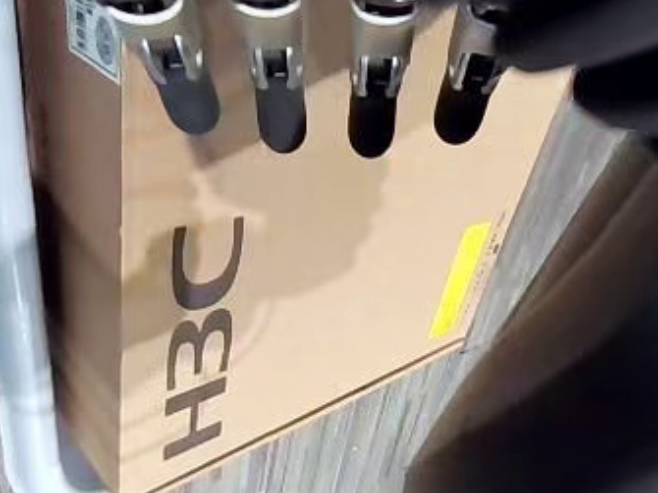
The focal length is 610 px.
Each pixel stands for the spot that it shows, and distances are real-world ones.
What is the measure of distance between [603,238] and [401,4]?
0.220 feet

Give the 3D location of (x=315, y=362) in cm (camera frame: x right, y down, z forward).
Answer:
(-1.0, 7.8, 40.7)

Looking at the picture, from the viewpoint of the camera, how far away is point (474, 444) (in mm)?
134

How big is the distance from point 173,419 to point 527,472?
0.263 m

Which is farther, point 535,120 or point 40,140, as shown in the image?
point 535,120

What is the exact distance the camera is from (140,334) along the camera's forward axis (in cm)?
29.5

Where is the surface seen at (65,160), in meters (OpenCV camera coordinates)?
(-0.119, -0.039, 0.283)

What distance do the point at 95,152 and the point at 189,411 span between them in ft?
0.530

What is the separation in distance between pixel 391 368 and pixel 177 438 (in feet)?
0.629

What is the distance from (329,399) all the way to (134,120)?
0.888 ft

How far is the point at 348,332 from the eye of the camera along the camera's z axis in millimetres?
413

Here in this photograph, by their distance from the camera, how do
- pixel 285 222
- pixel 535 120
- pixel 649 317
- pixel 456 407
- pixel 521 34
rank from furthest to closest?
pixel 535 120 → pixel 285 222 → pixel 456 407 → pixel 649 317 → pixel 521 34

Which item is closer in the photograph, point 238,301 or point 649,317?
point 649,317

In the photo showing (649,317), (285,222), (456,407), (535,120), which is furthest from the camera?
(535,120)

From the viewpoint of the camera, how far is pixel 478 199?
42.9 cm

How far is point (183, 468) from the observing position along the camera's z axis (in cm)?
37.6

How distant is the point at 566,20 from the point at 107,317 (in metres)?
0.268

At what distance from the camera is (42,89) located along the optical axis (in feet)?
0.939

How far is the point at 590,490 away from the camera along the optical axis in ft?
0.366

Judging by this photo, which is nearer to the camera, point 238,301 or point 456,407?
point 456,407

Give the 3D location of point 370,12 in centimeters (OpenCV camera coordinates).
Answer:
(0.8, -4.4, 11.8)

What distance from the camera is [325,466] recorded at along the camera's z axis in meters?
1.546

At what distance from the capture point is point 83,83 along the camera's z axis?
257 millimetres
